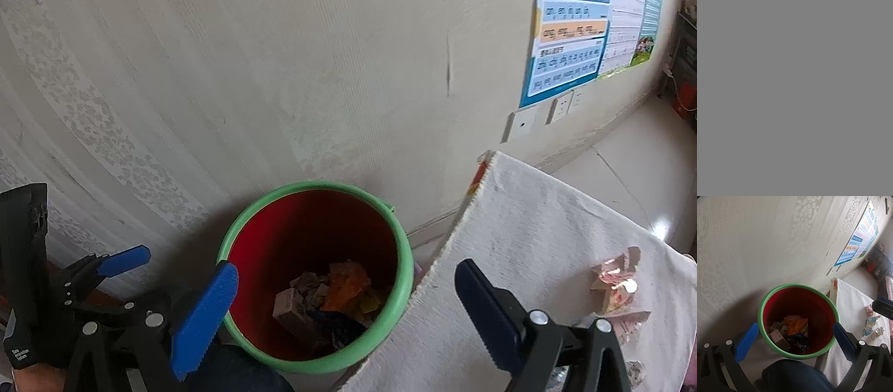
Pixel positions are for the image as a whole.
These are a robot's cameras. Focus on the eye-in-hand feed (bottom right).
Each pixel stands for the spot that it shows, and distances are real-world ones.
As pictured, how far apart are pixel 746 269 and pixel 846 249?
61.5 cm

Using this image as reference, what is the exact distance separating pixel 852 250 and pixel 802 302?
2.138 ft

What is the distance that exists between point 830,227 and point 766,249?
0.254m

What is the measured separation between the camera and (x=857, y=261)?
3.733 feet

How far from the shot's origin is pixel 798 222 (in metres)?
0.189

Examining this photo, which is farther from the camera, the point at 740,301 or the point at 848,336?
the point at 740,301

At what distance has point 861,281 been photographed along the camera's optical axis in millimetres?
1416

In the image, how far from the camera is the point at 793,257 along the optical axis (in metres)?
0.295

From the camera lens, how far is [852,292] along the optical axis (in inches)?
16.49

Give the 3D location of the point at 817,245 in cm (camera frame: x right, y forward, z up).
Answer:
(8.6, 31.3, 18.9)

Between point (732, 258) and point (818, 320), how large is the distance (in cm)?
35.7

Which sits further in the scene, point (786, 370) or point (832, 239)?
point (832, 239)

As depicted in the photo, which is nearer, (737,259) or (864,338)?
(737,259)

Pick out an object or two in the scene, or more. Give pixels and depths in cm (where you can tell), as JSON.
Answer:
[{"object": "small pale box", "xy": [779, 337], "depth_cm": 31.1}, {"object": "dark shelf", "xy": [878, 260]}, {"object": "orange wrapper", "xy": [795, 324], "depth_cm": 38.0}]

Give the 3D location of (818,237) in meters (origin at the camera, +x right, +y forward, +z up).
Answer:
(0.085, 0.282, 0.203)

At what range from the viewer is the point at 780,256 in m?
0.255

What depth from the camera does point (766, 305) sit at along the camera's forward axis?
0.863 ft

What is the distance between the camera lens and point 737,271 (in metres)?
0.193
